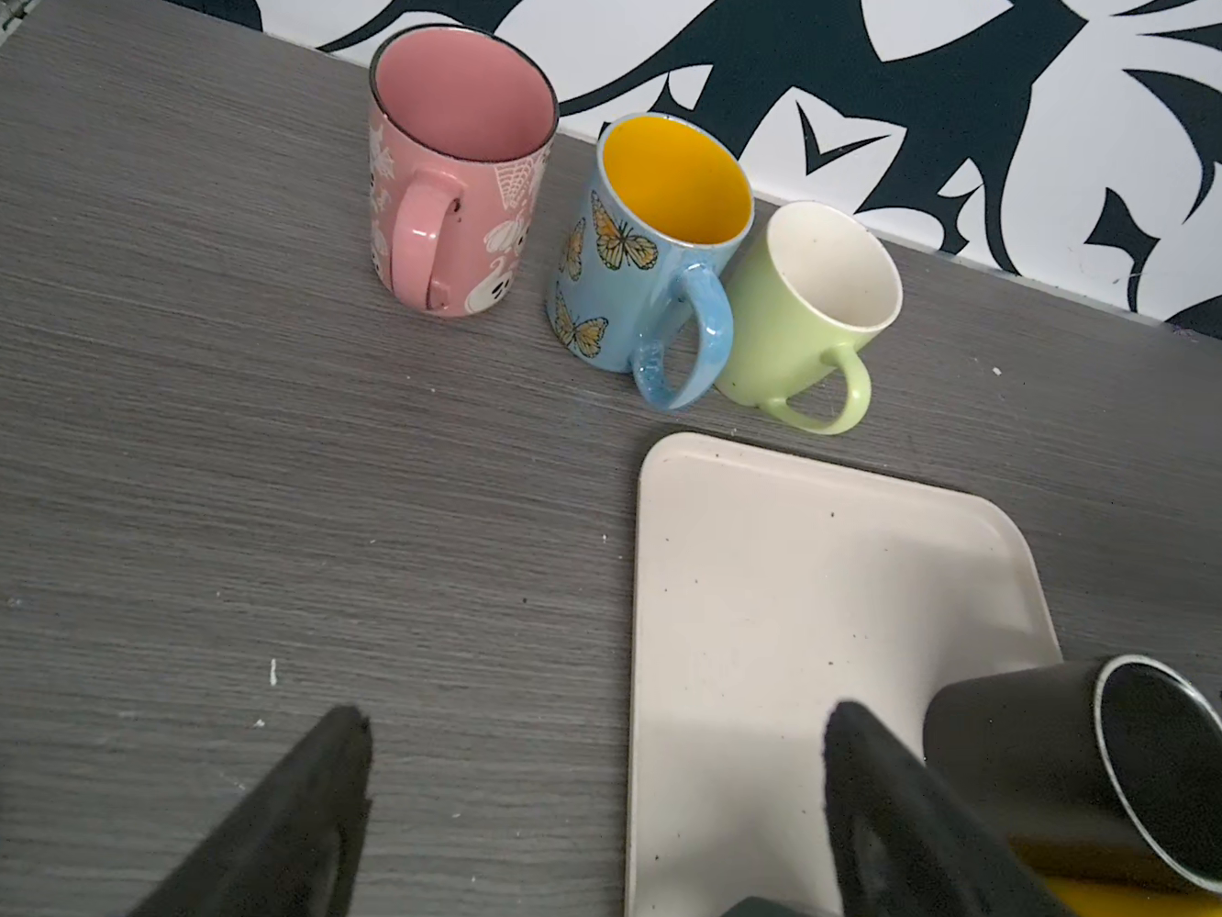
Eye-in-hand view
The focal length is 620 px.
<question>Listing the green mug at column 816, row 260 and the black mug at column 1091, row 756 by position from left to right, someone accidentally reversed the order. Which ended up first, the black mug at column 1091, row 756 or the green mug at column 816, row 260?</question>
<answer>The black mug.</answer>
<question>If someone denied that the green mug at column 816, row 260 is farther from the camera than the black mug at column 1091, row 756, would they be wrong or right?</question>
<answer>Wrong.</answer>
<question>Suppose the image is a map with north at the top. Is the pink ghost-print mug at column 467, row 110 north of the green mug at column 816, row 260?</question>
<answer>Yes.</answer>
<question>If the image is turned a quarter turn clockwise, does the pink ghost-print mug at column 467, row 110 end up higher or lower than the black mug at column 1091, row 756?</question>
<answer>Higher.</answer>
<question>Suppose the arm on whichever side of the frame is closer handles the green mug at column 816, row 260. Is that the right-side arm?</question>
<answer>Yes.</answer>
